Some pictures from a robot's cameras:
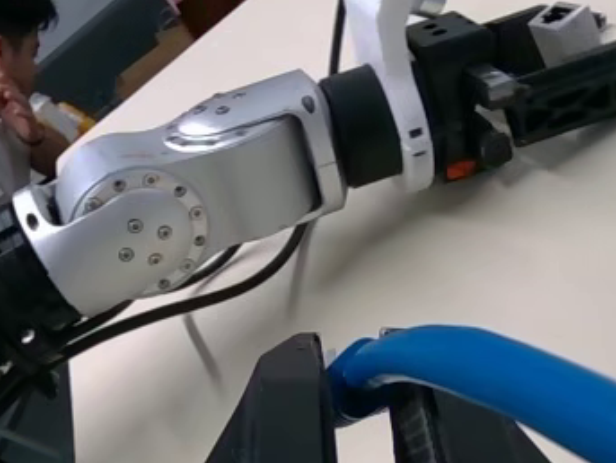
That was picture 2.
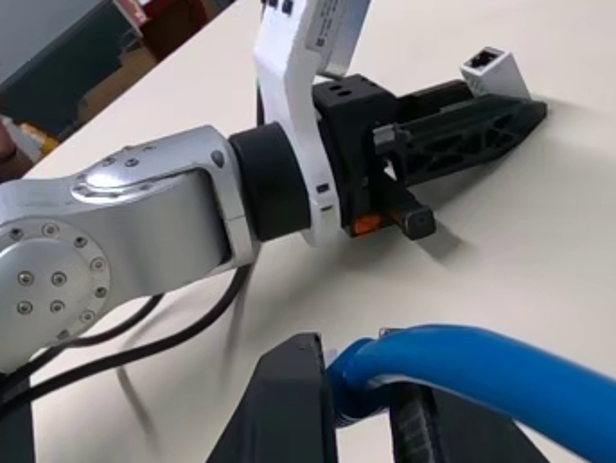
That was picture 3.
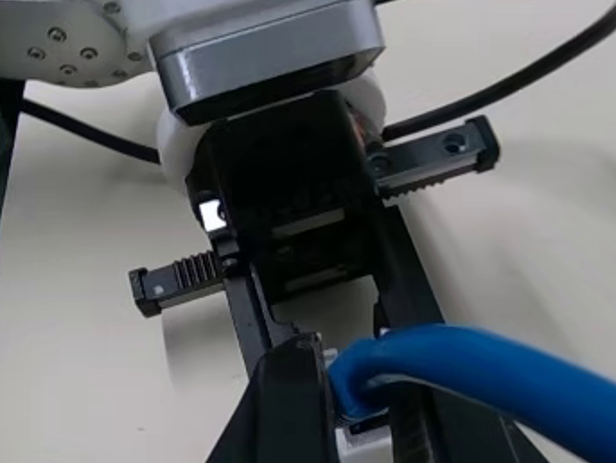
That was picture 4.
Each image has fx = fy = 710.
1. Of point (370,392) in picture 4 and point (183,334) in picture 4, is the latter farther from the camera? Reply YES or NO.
YES
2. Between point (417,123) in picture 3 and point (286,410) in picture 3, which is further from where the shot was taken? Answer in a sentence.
Point (417,123) in picture 3 is the farther one.
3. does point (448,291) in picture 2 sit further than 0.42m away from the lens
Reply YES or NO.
NO
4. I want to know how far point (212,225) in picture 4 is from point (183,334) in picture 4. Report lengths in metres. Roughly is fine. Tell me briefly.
About 0.06m, straight-line.
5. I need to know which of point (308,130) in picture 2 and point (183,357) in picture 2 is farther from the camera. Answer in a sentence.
That would be point (183,357) in picture 2.
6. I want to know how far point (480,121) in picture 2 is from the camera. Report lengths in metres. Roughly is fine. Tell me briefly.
Maybe 0.29m.
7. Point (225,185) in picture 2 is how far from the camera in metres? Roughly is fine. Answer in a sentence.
That's 0.28m.
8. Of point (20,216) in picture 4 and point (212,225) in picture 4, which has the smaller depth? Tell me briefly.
Looks like point (212,225) in picture 4.
